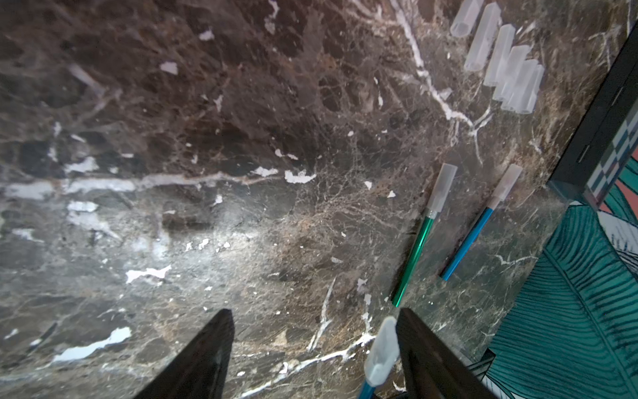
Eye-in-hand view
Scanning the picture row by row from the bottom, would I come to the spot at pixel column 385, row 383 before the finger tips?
Yes.

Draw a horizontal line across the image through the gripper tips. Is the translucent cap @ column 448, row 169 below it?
No.

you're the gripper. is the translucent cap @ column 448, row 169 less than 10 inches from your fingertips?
Yes.

